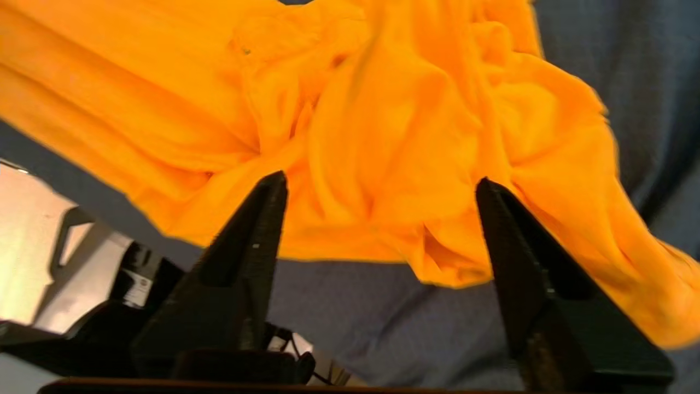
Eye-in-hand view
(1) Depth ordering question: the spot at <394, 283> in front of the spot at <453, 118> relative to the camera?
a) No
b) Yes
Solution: a)
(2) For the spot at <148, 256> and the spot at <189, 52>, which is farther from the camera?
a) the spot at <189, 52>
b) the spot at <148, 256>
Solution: b)
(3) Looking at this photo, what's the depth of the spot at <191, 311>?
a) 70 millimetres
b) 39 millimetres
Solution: a)
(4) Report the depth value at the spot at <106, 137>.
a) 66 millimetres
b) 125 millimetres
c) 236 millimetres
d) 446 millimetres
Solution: c)
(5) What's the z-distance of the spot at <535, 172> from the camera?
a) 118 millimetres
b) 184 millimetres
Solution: b)
